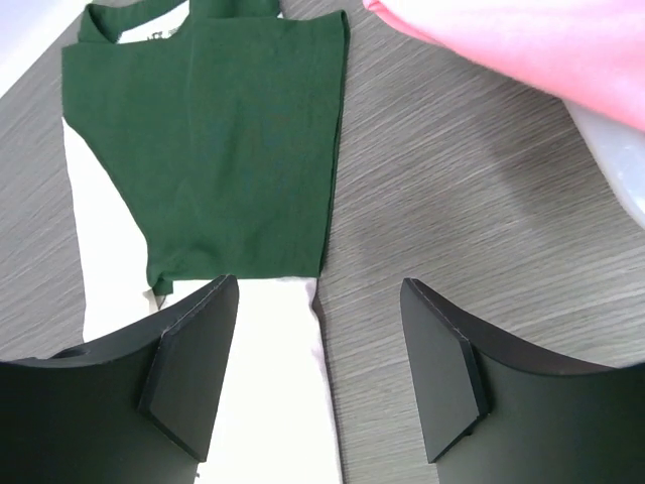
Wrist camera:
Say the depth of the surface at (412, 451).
approximately 243 millimeters
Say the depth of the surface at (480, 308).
approximately 229 millimeters
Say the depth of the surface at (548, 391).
approximately 53 millimeters
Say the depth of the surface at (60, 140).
approximately 414 millimeters
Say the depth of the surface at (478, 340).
approximately 88 millimeters
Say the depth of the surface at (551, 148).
approximately 215 millimeters
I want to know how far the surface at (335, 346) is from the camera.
approximately 269 millimeters
